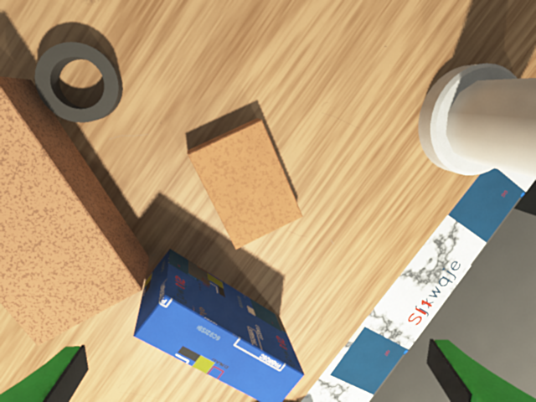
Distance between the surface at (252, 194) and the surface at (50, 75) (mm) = 153 millimetres
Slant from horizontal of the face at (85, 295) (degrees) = 0°
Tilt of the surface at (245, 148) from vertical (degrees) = 90°
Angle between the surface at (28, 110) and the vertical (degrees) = 0°
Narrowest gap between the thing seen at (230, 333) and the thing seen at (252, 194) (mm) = 34 millimetres
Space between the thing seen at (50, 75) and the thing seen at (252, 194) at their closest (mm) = 57 millimetres
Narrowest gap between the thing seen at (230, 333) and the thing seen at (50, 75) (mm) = 109 millimetres
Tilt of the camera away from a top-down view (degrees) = 19°
